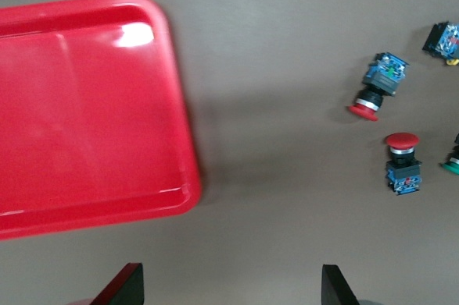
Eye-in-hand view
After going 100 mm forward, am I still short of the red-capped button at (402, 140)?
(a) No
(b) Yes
b
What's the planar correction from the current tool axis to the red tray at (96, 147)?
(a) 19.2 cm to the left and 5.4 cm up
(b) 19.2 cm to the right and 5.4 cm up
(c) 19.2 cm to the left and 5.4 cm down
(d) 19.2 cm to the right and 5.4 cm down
a
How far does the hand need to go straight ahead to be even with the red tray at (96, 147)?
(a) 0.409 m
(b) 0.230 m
b
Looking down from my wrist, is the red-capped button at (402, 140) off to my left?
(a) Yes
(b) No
b
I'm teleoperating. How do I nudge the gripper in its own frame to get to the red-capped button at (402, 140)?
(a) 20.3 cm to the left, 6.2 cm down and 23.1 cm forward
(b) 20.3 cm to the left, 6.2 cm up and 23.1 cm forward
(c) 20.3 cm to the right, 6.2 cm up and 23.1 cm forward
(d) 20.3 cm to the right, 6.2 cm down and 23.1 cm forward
c
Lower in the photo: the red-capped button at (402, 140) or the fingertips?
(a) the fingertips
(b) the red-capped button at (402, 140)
a
